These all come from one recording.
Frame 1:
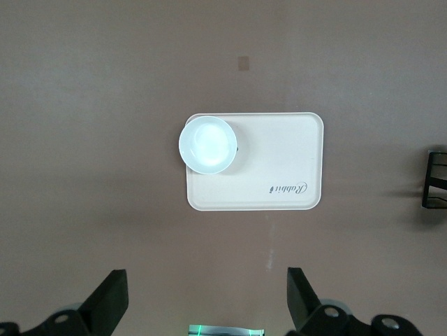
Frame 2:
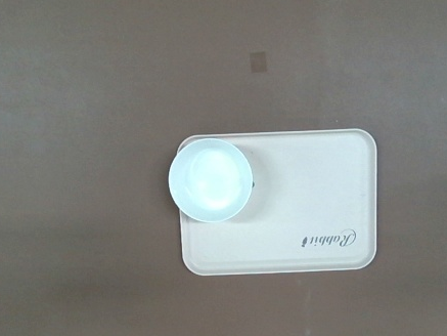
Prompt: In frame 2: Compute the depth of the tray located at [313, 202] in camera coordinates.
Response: around 614 mm

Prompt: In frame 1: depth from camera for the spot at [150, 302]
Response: around 671 mm

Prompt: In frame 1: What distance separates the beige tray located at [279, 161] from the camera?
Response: around 612 mm

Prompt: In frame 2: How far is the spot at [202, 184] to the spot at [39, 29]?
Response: around 337 mm

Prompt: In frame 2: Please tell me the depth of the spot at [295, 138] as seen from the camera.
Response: around 611 mm

